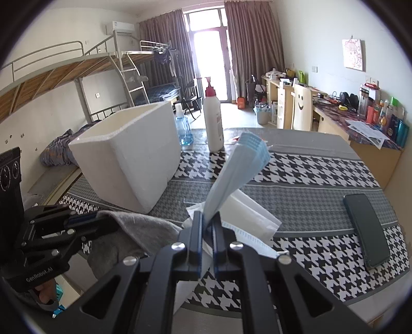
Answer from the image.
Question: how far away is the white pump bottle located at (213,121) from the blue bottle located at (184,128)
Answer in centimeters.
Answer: 11.6

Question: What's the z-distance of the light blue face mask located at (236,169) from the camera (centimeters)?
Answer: 11.5

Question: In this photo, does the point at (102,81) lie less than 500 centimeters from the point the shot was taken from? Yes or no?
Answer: Yes.

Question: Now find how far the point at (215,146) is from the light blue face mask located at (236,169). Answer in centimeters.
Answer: 30.7

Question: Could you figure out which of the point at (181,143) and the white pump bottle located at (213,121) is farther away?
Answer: point at (181,143)

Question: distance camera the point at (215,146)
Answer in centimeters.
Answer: 41.4

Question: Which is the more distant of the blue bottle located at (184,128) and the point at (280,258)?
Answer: blue bottle located at (184,128)

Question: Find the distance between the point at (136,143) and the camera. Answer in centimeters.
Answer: 22.8

